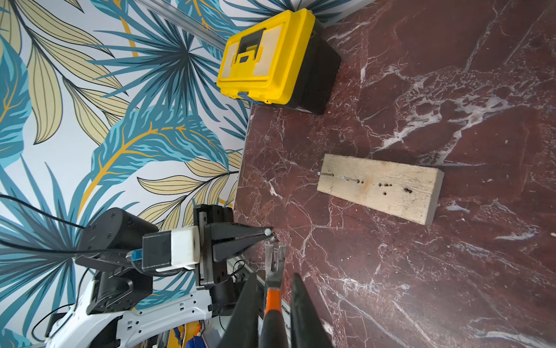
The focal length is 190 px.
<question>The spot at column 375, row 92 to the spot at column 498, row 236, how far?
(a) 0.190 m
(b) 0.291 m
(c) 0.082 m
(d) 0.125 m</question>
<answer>(b) 0.291 m</answer>
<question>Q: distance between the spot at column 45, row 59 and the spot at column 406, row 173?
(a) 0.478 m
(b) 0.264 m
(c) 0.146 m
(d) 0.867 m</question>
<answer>(d) 0.867 m</answer>
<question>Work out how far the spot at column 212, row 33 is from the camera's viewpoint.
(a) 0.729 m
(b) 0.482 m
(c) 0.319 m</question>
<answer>(a) 0.729 m</answer>
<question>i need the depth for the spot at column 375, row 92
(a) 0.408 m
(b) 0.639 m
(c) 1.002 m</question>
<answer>(a) 0.408 m</answer>
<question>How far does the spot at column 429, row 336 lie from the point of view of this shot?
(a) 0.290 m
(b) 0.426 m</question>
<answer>(a) 0.290 m</answer>
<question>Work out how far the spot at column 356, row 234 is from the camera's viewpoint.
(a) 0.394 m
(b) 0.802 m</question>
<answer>(a) 0.394 m</answer>
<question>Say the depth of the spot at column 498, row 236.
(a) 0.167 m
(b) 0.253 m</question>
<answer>(b) 0.253 m</answer>
